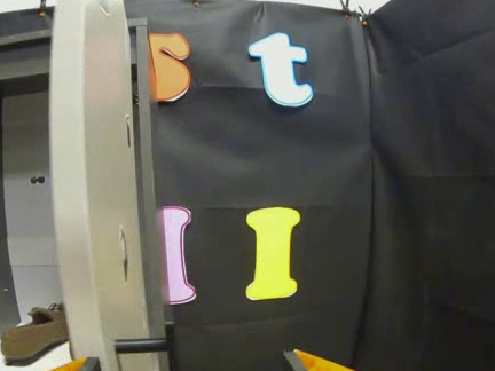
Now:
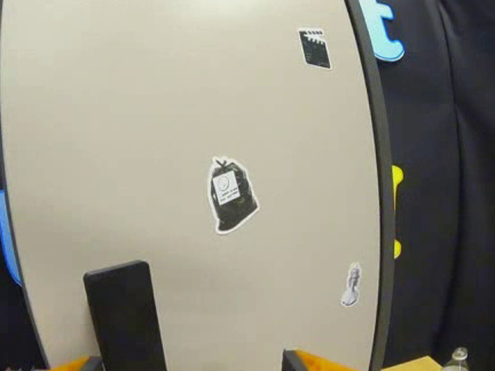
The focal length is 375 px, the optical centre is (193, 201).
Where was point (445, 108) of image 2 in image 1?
[357, 150]
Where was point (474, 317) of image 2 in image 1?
[382, 359]
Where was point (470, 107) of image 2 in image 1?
[386, 148]
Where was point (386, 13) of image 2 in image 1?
[299, 55]
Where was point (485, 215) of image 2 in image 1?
[393, 258]
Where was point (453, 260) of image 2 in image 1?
[360, 300]
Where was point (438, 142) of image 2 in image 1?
[345, 184]
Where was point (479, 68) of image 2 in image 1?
[398, 108]
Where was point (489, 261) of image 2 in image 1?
[396, 303]
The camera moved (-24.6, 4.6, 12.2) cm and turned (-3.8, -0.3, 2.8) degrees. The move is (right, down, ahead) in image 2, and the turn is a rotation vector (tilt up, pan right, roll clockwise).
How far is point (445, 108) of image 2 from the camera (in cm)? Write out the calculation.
Same point in image 1: (357, 150)
Lens distortion: too large to triangulate
Depth by eye ≈ 86.2 cm
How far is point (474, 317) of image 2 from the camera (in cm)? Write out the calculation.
Same point in image 1: (382, 359)
Lens distortion: too large to triangulate
Depth by eye ≈ 83.0 cm
